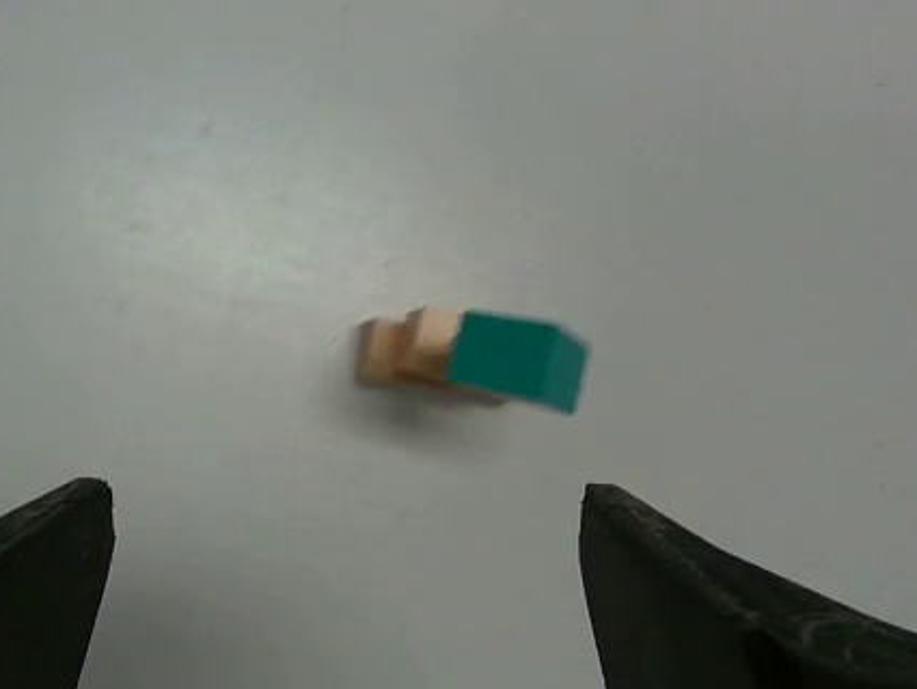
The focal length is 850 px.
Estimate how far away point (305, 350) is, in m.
0.375
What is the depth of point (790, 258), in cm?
43.3
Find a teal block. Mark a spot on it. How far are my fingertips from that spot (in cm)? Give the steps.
Where the fingertips would meet: pixel (341, 501), depth ≈ 14.9 cm
Teal block: pixel (525, 359), depth ≈ 28.2 cm
Forward = object depth − fingertip depth = 28.2 − 14.9 = 13.3 cm
Right of the fingertips ≈ 5.6 cm
Down from the fingertips ≈ -3.2 cm
Straight-line distance = √(forward² + right² + down²) = √(13.3² + 5.6² + (-3.2)²) = 14.8 cm
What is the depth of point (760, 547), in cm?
43.2
